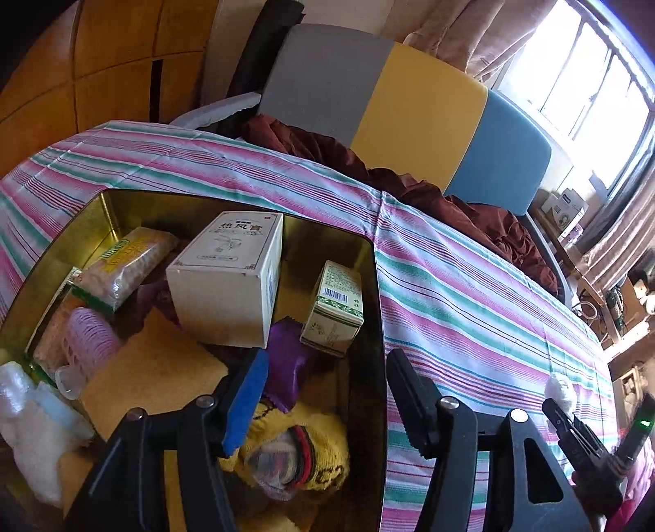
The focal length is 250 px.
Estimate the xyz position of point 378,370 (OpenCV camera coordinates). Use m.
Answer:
(0.030, 0.048, 0.135)

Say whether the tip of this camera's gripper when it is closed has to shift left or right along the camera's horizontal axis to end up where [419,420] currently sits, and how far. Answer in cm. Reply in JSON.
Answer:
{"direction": "right", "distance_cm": 3.1}

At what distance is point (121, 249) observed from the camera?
0.505 ft

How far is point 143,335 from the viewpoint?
107 mm

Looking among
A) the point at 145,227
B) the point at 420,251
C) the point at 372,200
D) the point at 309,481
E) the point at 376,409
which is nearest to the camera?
the point at 309,481

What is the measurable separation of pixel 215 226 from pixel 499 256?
0.48 meters

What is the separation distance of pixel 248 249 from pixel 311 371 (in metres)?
0.09

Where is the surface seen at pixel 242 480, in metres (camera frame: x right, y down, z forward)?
(-0.043, 0.100, 0.096)

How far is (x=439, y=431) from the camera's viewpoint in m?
0.06

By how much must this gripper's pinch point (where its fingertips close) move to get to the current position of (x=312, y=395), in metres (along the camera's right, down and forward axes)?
(-0.008, 0.036, 0.022)

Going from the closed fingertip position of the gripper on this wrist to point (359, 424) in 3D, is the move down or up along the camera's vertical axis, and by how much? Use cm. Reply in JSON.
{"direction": "down", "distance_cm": 4.9}

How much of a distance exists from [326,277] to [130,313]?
142 millimetres

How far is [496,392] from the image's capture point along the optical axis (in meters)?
0.21

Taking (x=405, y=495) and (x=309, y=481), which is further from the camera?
(x=405, y=495)

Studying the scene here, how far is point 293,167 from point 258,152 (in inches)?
2.74

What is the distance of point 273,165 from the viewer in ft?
1.10

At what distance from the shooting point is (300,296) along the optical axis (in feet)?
0.69

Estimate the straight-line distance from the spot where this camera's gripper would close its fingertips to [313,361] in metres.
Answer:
0.03

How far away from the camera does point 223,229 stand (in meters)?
0.15

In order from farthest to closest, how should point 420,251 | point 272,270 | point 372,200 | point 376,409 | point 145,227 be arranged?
point 372,200 → point 420,251 → point 145,227 → point 272,270 → point 376,409

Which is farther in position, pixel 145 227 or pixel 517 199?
pixel 517 199

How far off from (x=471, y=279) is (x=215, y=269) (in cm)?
32.2

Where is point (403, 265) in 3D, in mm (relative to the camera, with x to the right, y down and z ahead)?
(89, -23, 275)

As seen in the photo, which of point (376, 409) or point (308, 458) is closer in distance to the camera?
point (308, 458)

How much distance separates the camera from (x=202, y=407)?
6.8cm

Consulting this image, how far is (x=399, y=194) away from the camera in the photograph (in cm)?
38.7

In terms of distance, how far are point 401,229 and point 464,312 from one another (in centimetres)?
13.7
